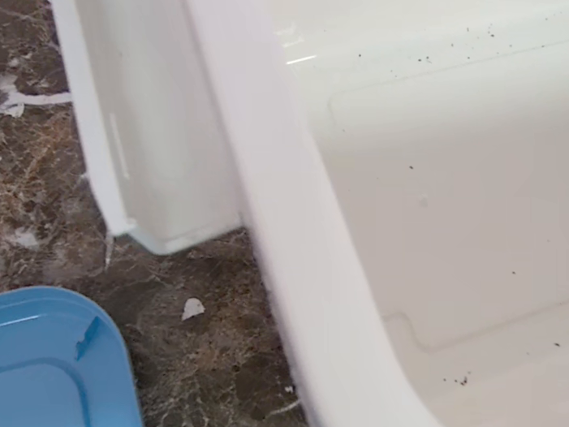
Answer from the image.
Not the pixel distance, the real one: how far is the spot at x=22, y=177 from the spot at x=94, y=92?
1: 70.5 cm 2: 18.0 cm 3: 35.6 cm 4: 139.7 cm
2: 18.0 cm

What distance separates the spot at x=69, y=241 from the camera?
1: 40.2 cm 2: 17.1 cm 3: 26.2 cm
3: 26.2 cm

what is distance of the spot at x=237, y=121 to the camera
1: 3.0 cm 2: 8.7 cm 3: 14.7 cm 4: 5.1 cm
2: 8.7 cm

If you stretched a string from the spot at x=459, y=18 straight to the spot at x=69, y=241, how long would it be?
1: 10.6 cm 2: 23.1 cm 3: 50.4 cm
2: 23.1 cm

Say the depth of the spot at x=22, y=177.
1: 27.4 cm 2: 55.2 cm
1: 27.4 cm

